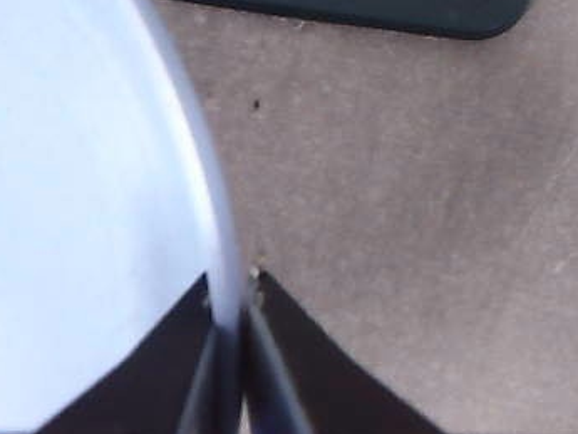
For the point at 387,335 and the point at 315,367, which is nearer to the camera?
the point at 315,367

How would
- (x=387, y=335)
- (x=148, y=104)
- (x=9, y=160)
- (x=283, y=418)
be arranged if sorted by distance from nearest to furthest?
(x=283, y=418), (x=148, y=104), (x=9, y=160), (x=387, y=335)

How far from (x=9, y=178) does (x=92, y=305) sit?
34 mm

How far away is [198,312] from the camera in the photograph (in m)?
0.112

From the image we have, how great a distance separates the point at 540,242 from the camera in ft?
1.041

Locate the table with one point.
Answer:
(523, 200)

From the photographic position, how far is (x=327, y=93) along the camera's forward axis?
1.130ft

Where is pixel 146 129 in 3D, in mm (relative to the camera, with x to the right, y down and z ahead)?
(-27, -17, 142)

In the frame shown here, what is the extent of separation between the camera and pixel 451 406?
0.310m

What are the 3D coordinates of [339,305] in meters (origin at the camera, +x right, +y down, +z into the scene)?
(0.021, 0.037, 0.325)

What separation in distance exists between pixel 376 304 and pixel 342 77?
0.337ft

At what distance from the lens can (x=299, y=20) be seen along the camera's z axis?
35.4 centimetres

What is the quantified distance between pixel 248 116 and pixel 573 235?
14.6 cm

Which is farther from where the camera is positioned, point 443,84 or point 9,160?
point 443,84

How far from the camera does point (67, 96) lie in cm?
15.1

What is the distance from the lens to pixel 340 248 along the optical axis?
12.97 inches

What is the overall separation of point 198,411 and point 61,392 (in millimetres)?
93

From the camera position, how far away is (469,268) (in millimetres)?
319
